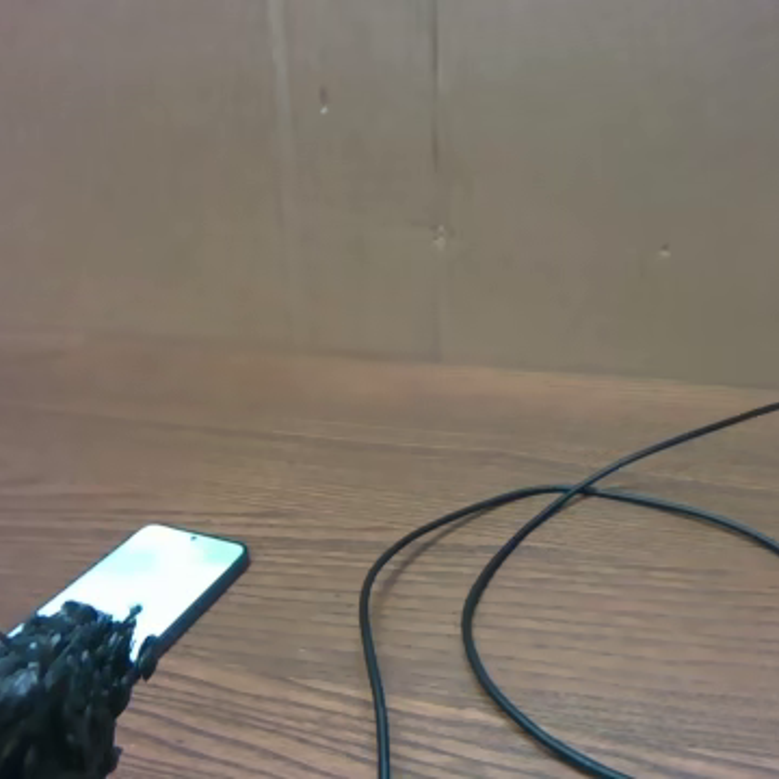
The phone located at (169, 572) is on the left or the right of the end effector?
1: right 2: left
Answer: 2
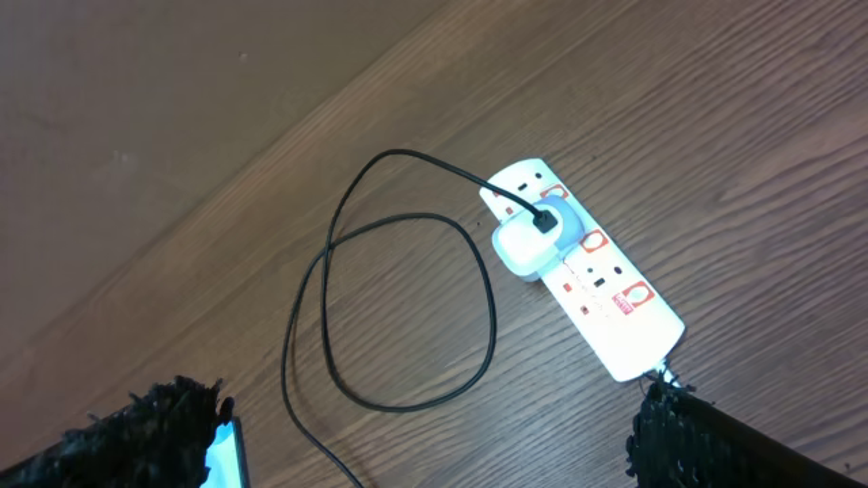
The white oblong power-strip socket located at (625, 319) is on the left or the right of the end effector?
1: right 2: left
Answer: 1
